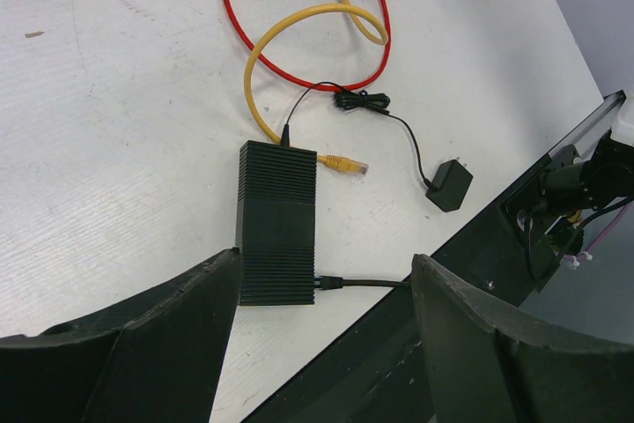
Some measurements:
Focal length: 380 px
lateral delta fingertips to the yellow plug
Roughly 6 mm right for the yellow plug.
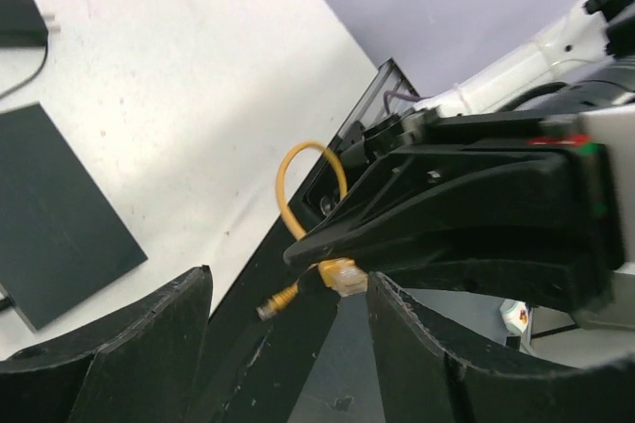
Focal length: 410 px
lateral delta fingertips to the plug near 8,21
Roughly 244 mm left for the plug near 8,21.
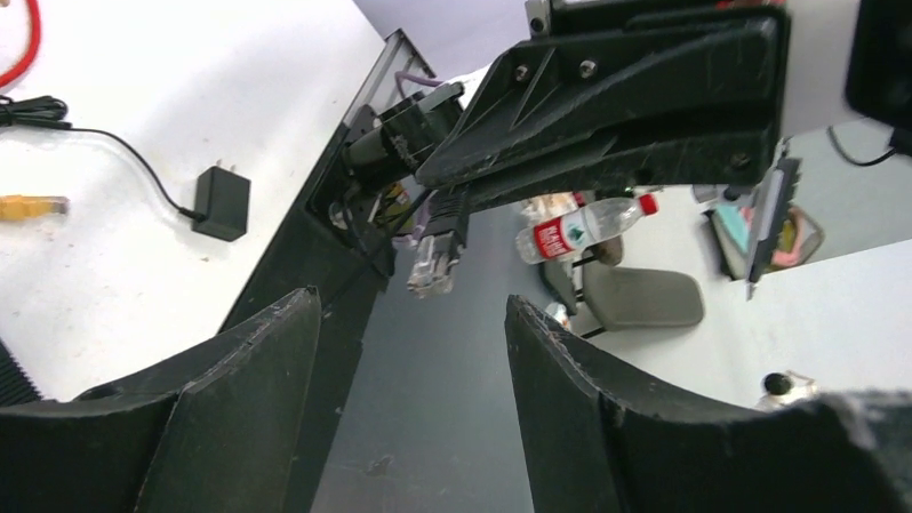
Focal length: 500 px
lateral delta fingertips to the yellow plug
Roughly 232 mm left for the yellow plug.
